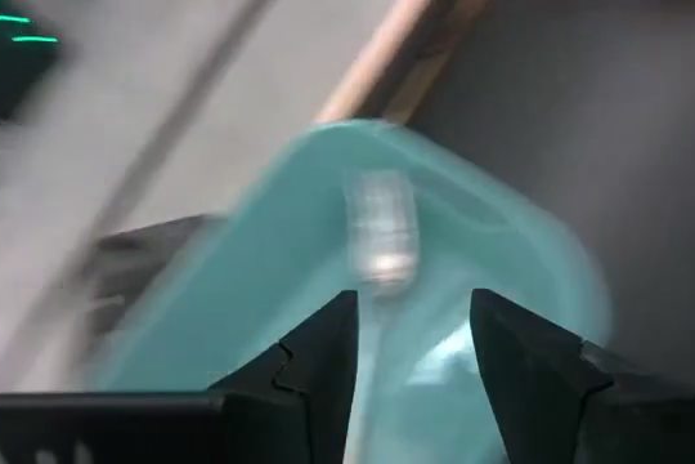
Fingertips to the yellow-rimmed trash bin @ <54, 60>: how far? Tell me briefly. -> This photo doesn't show any yellow-rimmed trash bin.
lateral delta fingertips to the teal bin @ <283, 297>
Tell me briefly. -> Something like 6.2 centimeters to the left.
